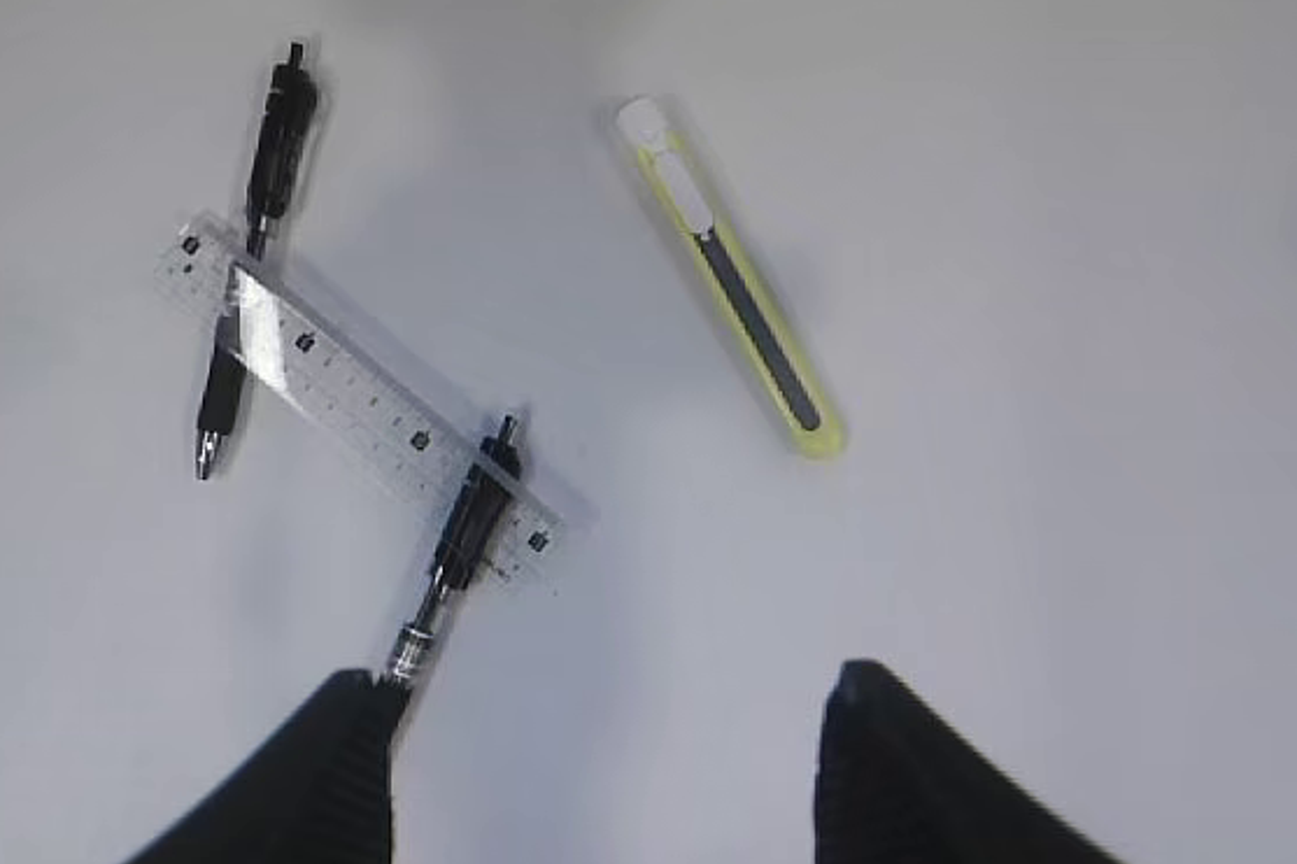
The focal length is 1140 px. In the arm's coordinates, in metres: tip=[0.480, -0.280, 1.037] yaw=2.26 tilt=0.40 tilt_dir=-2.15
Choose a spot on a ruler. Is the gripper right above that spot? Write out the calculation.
Ruler: at (376, 401)
Spot straight below the gripper: (675, 499)
Error right in the image ≈ -0.095 m
Error up in the image ≈ 0.032 m
Image right, in the arm's axes = (cos(yaw), sin(yaw)) = (cos(2.26), sin(2.26)) = (-0.636, 0.772)
Image up, in the arm's axes = (-sin(yaw), cos(yaw)) = (-0.772, -0.636)
Move = error right · image right + error up · image up = -0.095 · (-0.636, 0.772) + 0.032 · (-0.772, -0.636) = (0.036, -0.094) m
Target = tip + move = (0.480, -0.280) + (0.036, -0.094) = (0.516, -0.374) m
Length of the move = √(0.036² + (-0.094)²) = 0.101 m
Lined up (within 0.02 m)? 0.101 ≥ 0.02, so no
